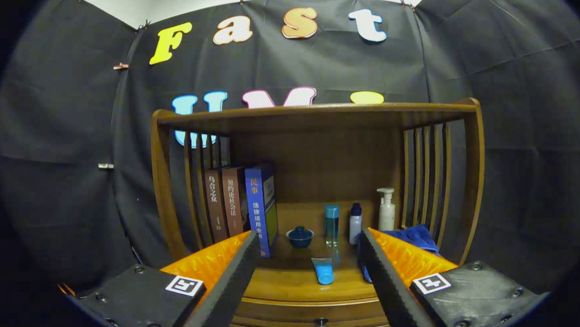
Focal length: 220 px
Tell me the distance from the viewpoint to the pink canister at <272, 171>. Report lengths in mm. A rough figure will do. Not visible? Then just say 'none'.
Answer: none
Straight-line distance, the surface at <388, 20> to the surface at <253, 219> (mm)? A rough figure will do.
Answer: about 1268 mm
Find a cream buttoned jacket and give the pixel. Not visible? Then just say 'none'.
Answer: none
